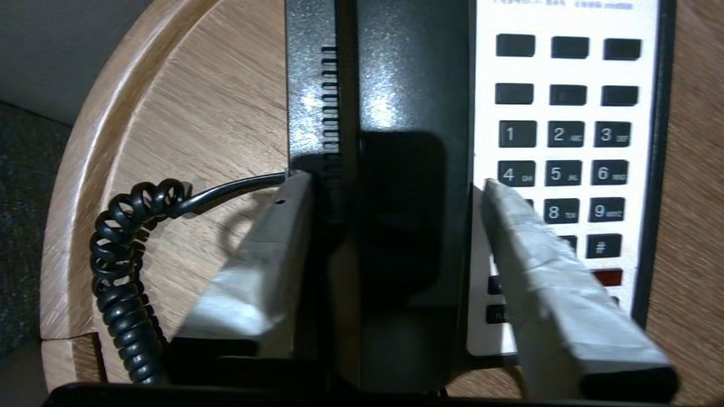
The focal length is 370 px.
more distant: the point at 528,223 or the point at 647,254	the point at 647,254
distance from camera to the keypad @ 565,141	14.3 centimeters
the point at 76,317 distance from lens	16.1 centimeters
